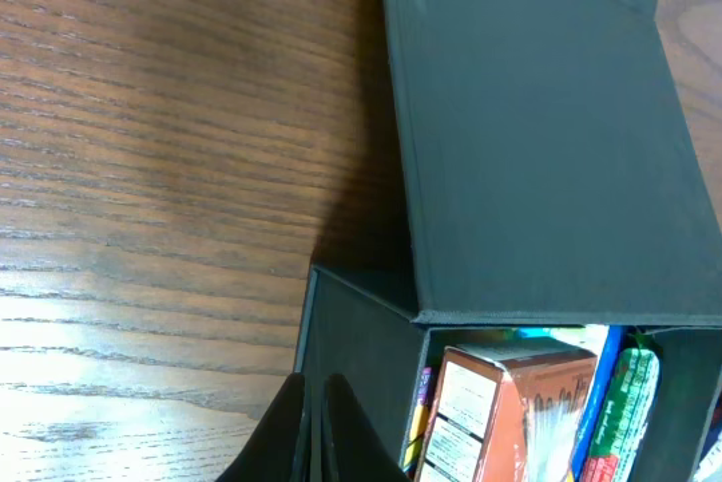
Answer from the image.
Q: Which way should I jog the tool to line it up with the brown box @ x=514, y=383, left or right?
[A] left
[B] right
A: B
